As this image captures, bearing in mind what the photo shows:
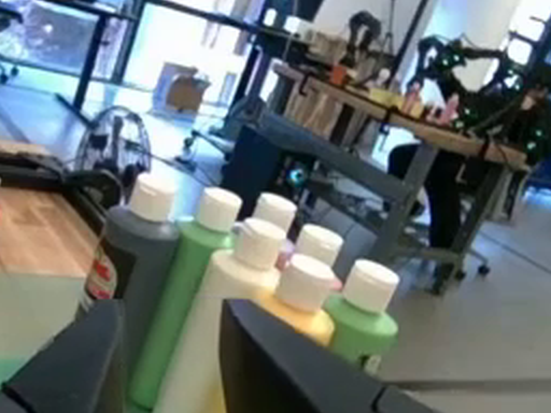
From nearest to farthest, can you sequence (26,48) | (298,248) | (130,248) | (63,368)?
(63,368) → (130,248) → (298,248) → (26,48)

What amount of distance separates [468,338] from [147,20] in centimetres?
309.1

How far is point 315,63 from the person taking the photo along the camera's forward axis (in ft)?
12.291

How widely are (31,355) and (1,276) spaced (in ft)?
0.241

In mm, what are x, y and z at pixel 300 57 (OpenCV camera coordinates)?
(109, -779, 3770)

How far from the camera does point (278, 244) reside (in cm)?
43.5

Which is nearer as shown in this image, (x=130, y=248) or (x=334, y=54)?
(x=130, y=248)

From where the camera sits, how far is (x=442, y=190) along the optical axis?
370.8 cm

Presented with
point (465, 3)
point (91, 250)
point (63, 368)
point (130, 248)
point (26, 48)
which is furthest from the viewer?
point (465, 3)

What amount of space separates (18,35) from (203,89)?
143.5cm

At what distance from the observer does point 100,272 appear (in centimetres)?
44.1

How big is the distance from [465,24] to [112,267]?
5.034 meters

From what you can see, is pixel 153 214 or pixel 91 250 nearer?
pixel 153 214

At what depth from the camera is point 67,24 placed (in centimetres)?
476.9

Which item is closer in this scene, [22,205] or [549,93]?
[22,205]

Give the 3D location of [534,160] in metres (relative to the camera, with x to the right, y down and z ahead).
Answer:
(1.236, -0.227, 3.798)

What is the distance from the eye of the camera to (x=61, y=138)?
3.870 m

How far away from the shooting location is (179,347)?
454 millimetres

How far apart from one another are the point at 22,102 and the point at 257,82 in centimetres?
153.4

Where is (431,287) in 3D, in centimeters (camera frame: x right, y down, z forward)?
(77.0, 41.6, 385.3)

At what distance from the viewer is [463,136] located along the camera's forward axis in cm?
349.7

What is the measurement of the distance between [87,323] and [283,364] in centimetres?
2.8

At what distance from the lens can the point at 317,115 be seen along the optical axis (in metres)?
3.755
